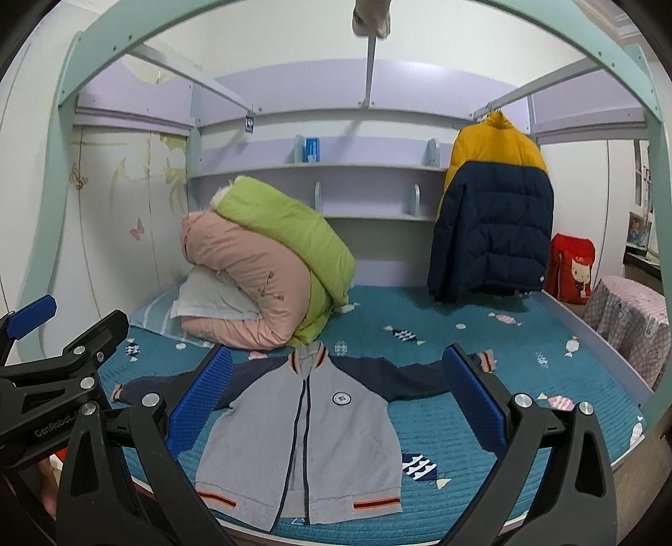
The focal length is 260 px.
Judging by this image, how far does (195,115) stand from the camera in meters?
1.23

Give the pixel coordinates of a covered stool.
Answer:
(630, 318)

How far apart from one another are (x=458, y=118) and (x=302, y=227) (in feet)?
3.59

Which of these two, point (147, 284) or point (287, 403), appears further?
point (147, 284)

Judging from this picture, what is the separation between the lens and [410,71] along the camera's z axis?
1.04 meters

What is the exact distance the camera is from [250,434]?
0.52 metres

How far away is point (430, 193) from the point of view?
1218 mm

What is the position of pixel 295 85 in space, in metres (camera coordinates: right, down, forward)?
(-0.178, -1.083, 1.156)

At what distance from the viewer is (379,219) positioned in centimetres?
133.5

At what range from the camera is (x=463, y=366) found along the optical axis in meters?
0.09

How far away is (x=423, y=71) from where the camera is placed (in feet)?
3.35

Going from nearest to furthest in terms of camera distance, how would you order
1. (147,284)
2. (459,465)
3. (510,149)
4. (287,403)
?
(459,465) → (287,403) → (510,149) → (147,284)

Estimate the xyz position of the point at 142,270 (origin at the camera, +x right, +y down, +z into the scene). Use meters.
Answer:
(-0.913, -0.031, 1.033)

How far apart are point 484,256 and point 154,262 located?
5.325 feet

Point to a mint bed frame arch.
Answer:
[125,50]

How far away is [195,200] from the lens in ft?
4.58

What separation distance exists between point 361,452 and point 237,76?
189.0 centimetres

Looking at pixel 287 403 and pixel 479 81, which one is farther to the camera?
pixel 479 81

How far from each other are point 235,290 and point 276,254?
0.21 metres
